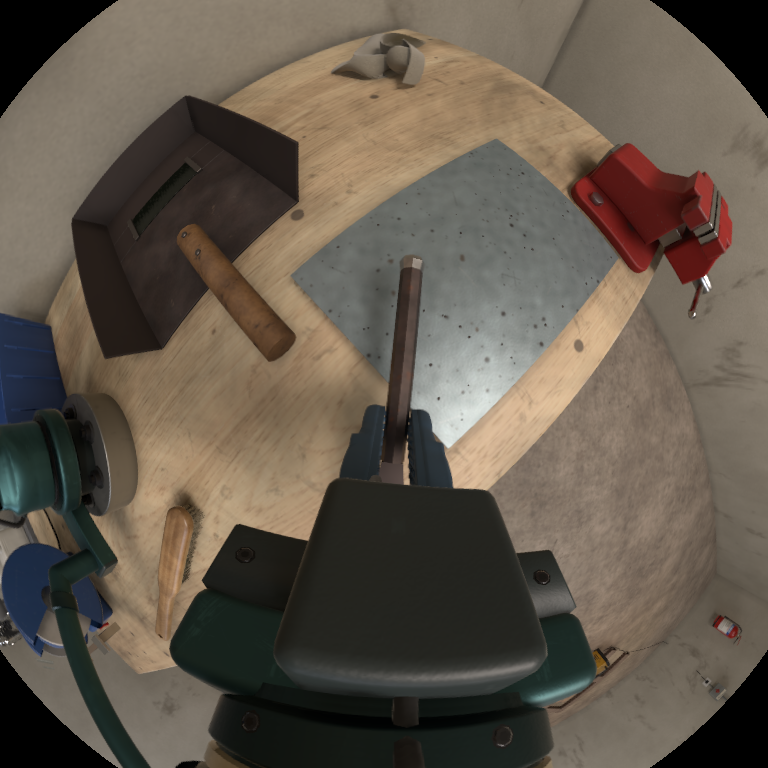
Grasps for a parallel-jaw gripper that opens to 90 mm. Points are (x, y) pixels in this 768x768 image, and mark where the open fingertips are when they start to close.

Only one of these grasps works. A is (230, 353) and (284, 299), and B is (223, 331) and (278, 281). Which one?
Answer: B

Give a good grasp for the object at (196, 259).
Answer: [[214, 305], [251, 265]]

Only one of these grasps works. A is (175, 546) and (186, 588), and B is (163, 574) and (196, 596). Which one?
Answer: B

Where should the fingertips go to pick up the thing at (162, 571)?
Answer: [[156, 559], [203, 596]]

